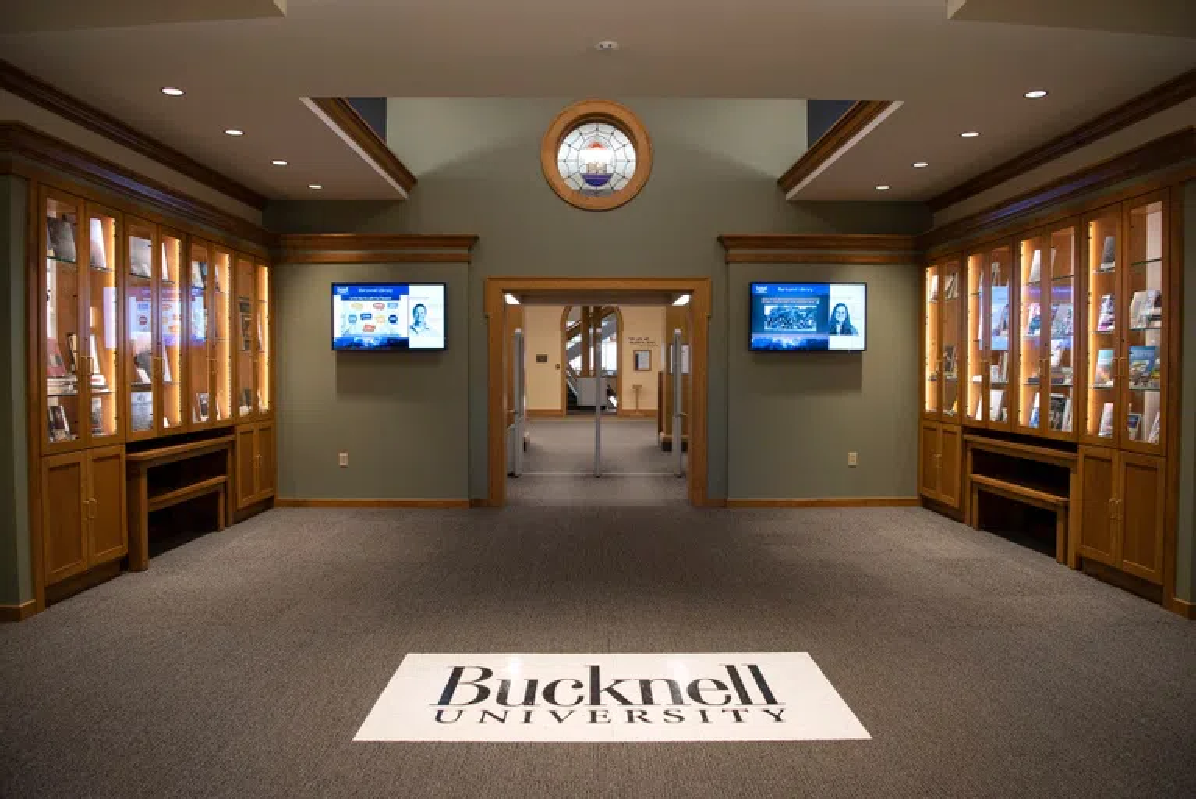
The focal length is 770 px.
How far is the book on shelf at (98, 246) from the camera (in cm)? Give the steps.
Opposite edges: (95, 217), (99, 269)
True span: about 32.1 cm
Apparent span = sqrt((99 - 95)^2 + (269 - 217)^2) = 52 px
Depth = focal length * true span / apparent span = 770 * 32.1 / 52 = 475.3 cm
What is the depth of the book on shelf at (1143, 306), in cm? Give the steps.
Opposite edges: (1145, 290), (1145, 329)
True span: about 23.2 cm
Apparent span = 329 - 290 = 39 px
Depth = focal length * true span / apparent span = 770 * 23.2 / 39 = 458.1 cm
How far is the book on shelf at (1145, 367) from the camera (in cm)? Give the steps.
Opposite edges: (1143, 345), (1143, 389)
True span: about 25.8 cm
Apparent span = 389 - 345 = 44 px
Depth = focal length * true span / apparent span = 770 * 25.8 / 44 = 451.5 cm
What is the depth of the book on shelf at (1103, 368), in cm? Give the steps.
Opposite edges: (1103, 348), (1103, 387)
True span: about 25.2 cm
Apparent span = 387 - 348 = 39 px
Depth = focal length * true span / apparent span = 770 * 25.2 / 39 = 497.5 cm
